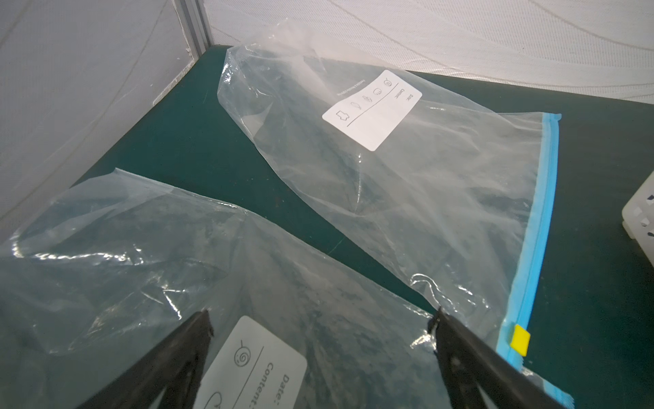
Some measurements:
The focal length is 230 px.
Looking through the camera, pixel <452, 167> is about 228 mm away.
The distance between the camera and pixel <499, 391> comes out to 62 mm.
The photo places pixel <204, 121> at a depth of 270 mm.
The straight-line distance between pixel <499, 391> and pixel <356, 294> is 103 mm.
Of pixel <356, 294> and pixel <189, 165>, the one in front from the camera's view is pixel <356, 294>.
